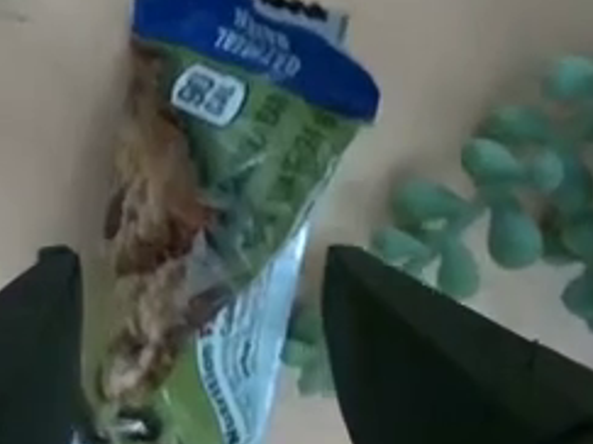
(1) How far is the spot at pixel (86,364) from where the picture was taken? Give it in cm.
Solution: approximately 12.3cm
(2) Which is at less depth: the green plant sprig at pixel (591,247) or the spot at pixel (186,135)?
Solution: the spot at pixel (186,135)
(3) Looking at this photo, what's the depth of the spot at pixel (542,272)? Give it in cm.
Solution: approximately 16.1cm
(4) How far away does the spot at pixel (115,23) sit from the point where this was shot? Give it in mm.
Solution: approximately 120mm
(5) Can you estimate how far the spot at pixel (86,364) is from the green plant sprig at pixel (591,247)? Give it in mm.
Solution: approximately 88mm
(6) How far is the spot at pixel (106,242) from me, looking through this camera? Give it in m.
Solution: approximately 0.118m
